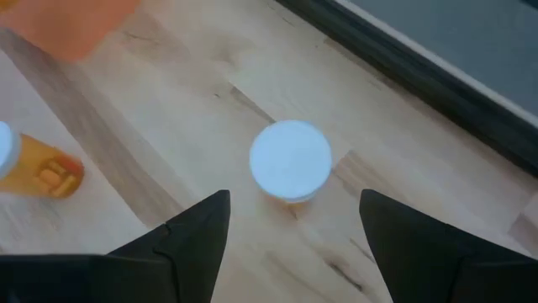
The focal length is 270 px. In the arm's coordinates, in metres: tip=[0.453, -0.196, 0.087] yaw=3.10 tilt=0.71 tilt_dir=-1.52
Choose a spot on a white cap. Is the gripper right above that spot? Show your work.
White cap: at (290, 160)
Spot straight below the gripper: (295, 222)
Error right in the picture ~ -0.002 m
Error up in the picture ~ 0.027 m
Picture right, in the arm's axes = (cos(yaw), sin(yaw)) = (cos(3.10), sin(3.10)) = (-0.999, 0.042)
Picture up, in the arm's axes = (-sin(yaw), cos(yaw)) = (-0.042, -0.999)
Move = error right * picture right + error up * picture up = -0.002 * (-0.999, 0.042) + 0.027 * (-0.042, -0.999) = (0.001, -0.027) m
New position = tip + move = (0.453, -0.196) + (0.001, -0.027) = (0.454, -0.223) m
Length of the move = sqrt(0.001**2 + (-0.027)**2) = 0.027 m
Lined up (within 0.02 m)? 0.027 >= 0.02, so no
